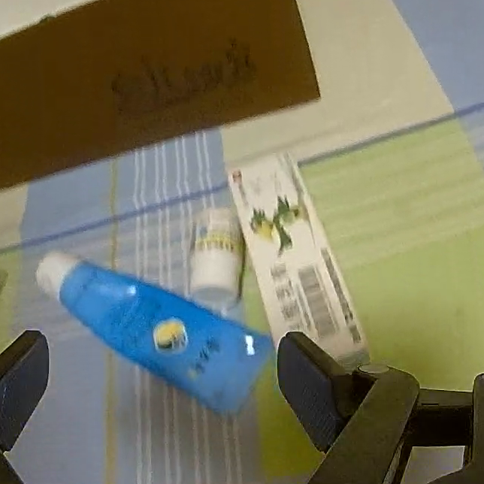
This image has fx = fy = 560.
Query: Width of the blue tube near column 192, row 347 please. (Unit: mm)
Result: 41 millimeters.
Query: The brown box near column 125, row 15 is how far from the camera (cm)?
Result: 29.6 centimeters.
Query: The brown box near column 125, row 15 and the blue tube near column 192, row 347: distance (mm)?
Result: 180 millimeters.
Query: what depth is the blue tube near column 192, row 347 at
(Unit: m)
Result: 0.274 meters.
